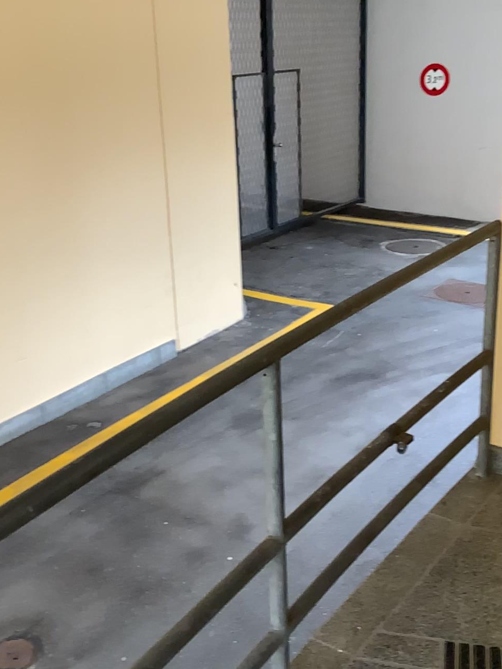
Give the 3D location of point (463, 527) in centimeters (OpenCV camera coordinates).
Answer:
(69, 63, 275)

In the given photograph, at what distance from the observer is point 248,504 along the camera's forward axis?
4.65m

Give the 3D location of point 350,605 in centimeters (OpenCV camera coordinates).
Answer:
(28, 77, 239)

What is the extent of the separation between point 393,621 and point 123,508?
250cm

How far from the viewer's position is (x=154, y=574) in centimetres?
403

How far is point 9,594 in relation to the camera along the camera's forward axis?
393 centimetres

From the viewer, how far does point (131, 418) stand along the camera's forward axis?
4.57 feet

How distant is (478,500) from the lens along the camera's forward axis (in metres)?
2.93

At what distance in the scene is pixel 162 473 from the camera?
4983mm

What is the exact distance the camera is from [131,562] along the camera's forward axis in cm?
411

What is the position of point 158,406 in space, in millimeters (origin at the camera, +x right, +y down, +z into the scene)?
(-163, 127, 1470)

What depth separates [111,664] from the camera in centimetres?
346

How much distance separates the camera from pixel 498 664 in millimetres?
2147
